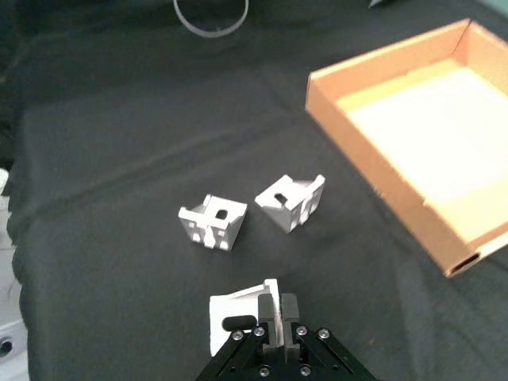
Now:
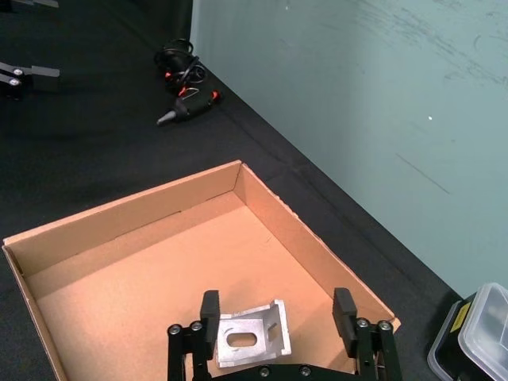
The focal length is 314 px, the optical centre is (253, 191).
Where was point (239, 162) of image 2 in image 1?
[467, 20]
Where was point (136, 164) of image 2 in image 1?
[360, 40]
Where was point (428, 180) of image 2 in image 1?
out of view
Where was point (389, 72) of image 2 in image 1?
out of view
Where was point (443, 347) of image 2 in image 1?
out of view
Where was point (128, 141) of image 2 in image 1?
[349, 24]
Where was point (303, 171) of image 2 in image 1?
out of view
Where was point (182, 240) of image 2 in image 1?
[415, 92]
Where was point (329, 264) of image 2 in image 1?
out of view
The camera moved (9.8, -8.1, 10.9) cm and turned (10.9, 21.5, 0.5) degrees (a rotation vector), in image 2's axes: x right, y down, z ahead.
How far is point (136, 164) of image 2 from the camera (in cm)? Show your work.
In image 1: (360, 40)
Lens distortion: small
Without the rotation = (360, 40) rotated by (-10.9, -21.5, -0.5) degrees = (234, 114)
Disparity in x = 234 − 136 = 98 px
Pixels from centre = 234 − 253 = -19 px
Depth = (focal length × move right − pixels from centre × move ahead) ÷ disparity = (314 × 9.8 − (-19) × 10.9) ÷ 98 = (3077.2 − (-207.1)) ÷ 98 = 3284.3 ÷ 98 = 33.5 cm
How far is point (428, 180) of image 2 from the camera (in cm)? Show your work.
In image 1: out of view, so can't triangulate
Depth ≈ 57.4 cm
